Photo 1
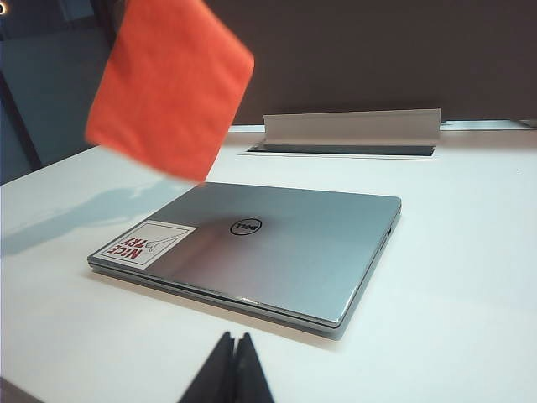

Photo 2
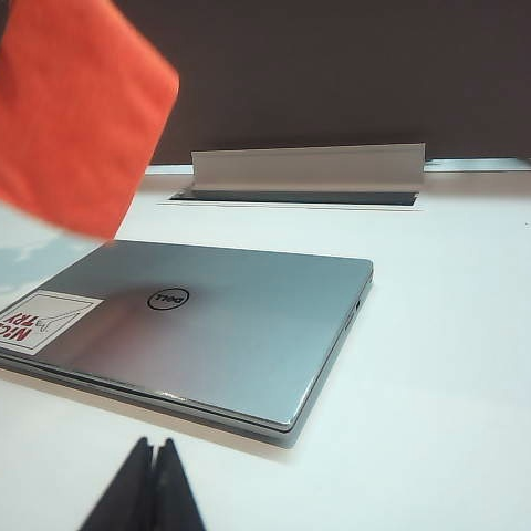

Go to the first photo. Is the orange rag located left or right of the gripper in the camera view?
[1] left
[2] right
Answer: 1
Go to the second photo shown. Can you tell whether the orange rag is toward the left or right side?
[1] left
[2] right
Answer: 1
